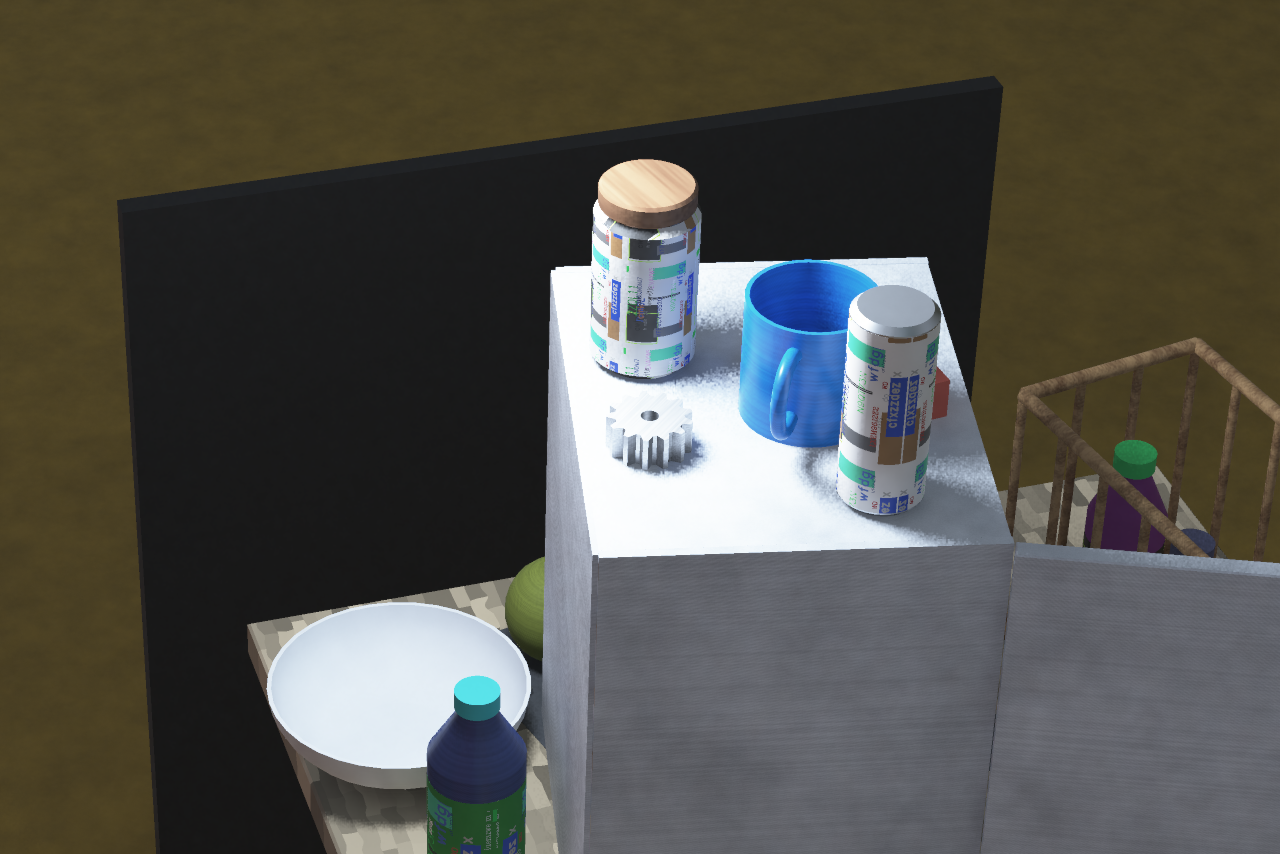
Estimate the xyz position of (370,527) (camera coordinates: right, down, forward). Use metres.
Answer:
(-0.230, 0.086, 3.076)

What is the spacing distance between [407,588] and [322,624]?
577 mm

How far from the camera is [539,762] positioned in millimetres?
2512

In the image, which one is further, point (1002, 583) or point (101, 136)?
point (101, 136)

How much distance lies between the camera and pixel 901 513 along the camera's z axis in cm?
213.6

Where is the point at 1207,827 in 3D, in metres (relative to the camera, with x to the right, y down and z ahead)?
(0.348, 0.246, 2.210)

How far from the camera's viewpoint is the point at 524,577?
257.5cm

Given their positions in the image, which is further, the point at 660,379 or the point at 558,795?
the point at 558,795

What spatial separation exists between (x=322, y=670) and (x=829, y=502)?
54.5 centimetres

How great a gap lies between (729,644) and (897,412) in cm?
17.5

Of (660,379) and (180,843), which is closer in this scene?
(660,379)

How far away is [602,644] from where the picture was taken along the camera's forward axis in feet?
6.980

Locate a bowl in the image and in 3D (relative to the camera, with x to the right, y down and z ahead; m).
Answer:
(386, 687), at (-0.180, 0.185, 2.564)

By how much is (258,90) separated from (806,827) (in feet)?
9.805

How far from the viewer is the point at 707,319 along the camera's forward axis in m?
2.302

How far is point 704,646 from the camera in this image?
2136 millimetres

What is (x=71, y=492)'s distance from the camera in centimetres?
426.1

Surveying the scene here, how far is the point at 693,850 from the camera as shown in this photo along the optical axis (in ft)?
7.309

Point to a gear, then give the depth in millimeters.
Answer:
(649, 430), 2161 millimeters
